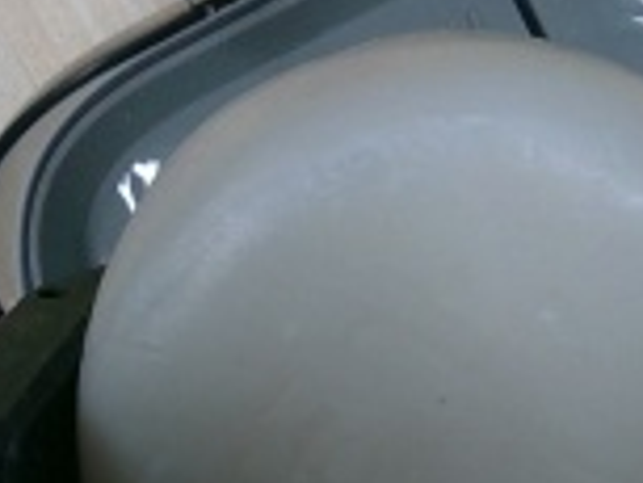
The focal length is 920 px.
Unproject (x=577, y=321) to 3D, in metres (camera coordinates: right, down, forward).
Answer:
(0.019, 0.006, 0.067)

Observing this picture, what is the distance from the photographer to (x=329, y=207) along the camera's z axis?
0.221 feet

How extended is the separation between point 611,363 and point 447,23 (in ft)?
0.403

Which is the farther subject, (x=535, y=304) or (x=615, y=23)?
(x=615, y=23)

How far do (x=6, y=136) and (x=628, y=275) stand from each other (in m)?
0.154

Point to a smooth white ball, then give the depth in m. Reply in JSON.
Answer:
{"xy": [476, 396], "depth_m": 0.068}

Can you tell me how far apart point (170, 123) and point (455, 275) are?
0.424 ft

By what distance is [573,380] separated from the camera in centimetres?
6.8

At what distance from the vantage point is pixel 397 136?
67mm

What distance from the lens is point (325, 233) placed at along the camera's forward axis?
68 mm

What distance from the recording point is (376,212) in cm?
6.7

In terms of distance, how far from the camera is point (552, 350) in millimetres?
67

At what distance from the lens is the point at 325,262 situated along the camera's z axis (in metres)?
0.068

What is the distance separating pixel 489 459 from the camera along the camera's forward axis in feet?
0.227

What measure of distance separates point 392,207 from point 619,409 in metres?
0.023

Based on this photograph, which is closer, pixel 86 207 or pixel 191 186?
pixel 191 186

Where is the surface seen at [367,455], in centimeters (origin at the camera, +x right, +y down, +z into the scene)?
(0.4, 1.7, 7.0)
